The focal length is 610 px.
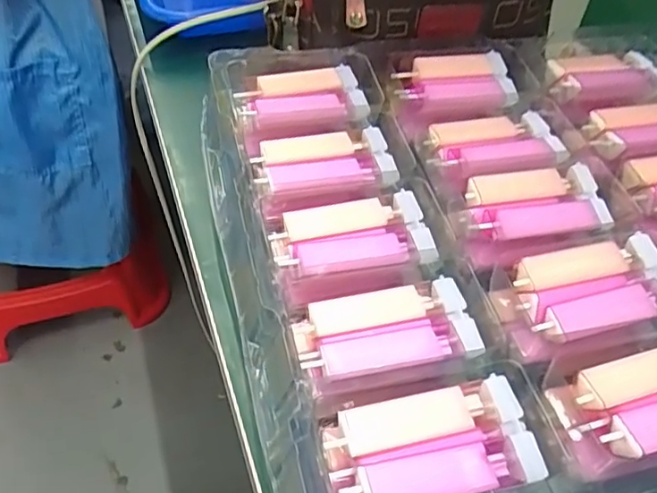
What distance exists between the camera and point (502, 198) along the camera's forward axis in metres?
0.31

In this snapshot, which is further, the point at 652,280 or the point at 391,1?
the point at 391,1

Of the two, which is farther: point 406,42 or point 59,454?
point 59,454

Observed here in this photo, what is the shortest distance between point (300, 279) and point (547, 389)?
4.52 inches

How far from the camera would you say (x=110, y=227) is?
95.9 centimetres

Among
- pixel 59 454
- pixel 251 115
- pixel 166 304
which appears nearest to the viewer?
pixel 251 115

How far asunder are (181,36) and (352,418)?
332 millimetres

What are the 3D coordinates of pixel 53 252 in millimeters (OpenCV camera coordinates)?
(-448, 10, 962)

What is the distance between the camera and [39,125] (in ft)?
2.63

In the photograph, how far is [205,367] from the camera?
43.82 inches

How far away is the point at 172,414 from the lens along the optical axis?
106.2cm

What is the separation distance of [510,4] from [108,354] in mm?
989

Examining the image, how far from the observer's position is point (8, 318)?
105.7 cm

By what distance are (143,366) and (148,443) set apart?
159mm

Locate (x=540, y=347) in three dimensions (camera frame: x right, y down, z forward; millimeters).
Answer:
(92, 44, 270)

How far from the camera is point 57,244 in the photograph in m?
0.95

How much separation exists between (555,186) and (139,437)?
0.92 m

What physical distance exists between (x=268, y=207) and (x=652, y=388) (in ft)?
0.61

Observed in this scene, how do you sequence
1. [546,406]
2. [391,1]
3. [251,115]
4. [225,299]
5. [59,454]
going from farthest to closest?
[59,454], [391,1], [251,115], [225,299], [546,406]

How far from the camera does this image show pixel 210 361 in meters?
1.12

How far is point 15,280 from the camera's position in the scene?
1.10 meters

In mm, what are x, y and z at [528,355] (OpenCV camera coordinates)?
(88, 48, 271)

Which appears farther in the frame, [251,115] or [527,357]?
[251,115]
